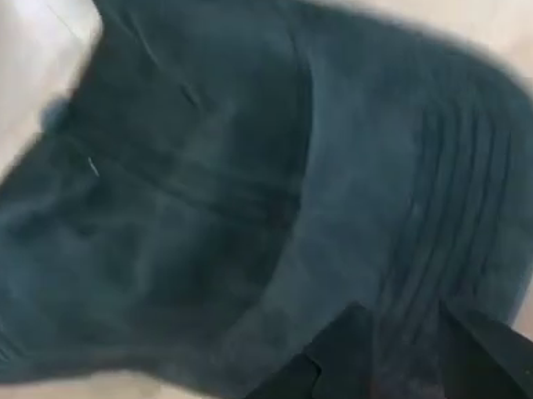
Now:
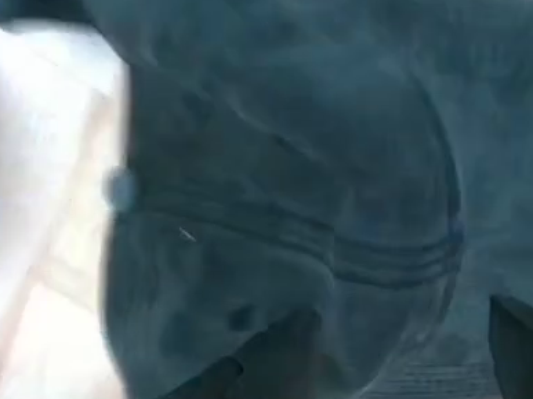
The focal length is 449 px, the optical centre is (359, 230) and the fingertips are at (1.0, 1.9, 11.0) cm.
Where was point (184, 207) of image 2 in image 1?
[99, 142]
